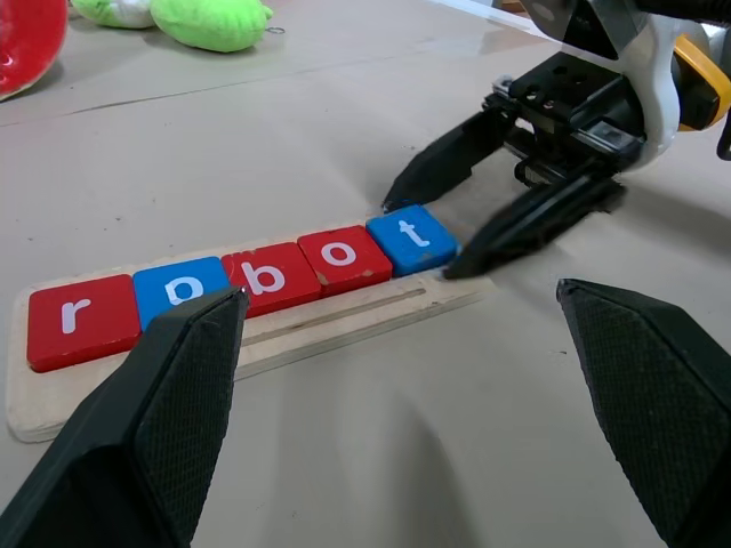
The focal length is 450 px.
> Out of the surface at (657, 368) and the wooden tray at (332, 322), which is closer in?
surface at (657, 368)
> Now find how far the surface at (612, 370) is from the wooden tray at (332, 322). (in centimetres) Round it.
10
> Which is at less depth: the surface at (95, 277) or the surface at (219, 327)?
surface at (219, 327)
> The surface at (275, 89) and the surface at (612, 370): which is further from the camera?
surface at (275, 89)
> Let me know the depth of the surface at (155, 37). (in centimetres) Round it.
38
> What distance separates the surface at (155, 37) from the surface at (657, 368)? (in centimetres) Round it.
44
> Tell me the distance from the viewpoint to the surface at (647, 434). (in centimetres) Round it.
7
